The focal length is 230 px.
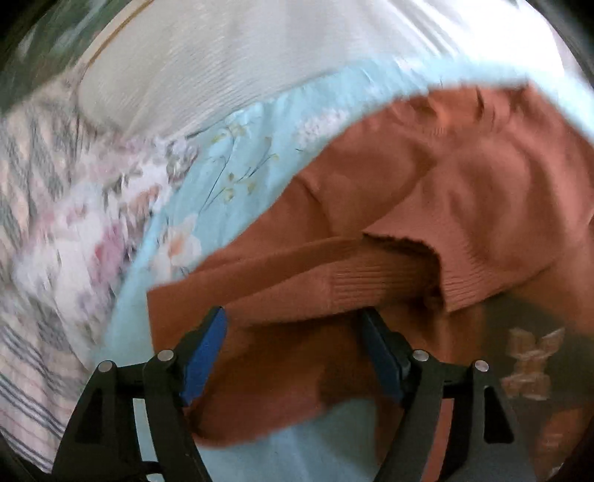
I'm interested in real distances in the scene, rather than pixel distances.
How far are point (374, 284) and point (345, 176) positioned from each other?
11.6cm

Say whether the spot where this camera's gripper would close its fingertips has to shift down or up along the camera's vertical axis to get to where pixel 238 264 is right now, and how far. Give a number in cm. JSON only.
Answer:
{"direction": "up", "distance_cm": 2.4}

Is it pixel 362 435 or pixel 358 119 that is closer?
pixel 362 435

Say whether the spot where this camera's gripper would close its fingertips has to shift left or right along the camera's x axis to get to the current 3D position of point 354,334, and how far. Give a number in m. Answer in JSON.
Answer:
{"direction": "right", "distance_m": 0.033}

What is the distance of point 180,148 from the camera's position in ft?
1.261

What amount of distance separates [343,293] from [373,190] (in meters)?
0.099

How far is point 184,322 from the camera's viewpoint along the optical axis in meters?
0.155

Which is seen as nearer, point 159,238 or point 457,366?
point 457,366

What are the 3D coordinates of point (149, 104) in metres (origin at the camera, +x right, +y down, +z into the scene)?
(-0.289, -0.292, 0.326)

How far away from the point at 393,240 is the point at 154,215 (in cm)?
34.3

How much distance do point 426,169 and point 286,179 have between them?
0.444 feet

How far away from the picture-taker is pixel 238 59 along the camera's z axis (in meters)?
0.290

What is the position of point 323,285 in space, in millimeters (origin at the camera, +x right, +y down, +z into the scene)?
(14, 17, 103)

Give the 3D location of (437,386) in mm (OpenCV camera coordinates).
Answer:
(47, 44, 53)

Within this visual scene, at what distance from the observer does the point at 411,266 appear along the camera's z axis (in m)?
0.096

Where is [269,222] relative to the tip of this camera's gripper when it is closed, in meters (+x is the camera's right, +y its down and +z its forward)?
(-0.020, -0.059, 0.073)

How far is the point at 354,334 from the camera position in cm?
11.1

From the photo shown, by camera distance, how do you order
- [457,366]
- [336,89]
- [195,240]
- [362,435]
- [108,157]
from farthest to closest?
[108,157]
[336,89]
[195,240]
[362,435]
[457,366]

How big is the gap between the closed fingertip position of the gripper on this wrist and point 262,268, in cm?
3.6

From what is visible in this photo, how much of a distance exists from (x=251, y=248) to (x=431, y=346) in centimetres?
15.3

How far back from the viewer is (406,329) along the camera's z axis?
0.102m

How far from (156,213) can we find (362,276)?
335 mm

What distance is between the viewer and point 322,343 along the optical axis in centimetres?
11.5

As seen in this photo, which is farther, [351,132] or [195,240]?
[195,240]

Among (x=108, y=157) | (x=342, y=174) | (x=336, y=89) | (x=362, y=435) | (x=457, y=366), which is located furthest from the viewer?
(x=108, y=157)

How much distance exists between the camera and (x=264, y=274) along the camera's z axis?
5.83 inches

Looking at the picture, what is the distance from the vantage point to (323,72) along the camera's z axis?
0.320 metres
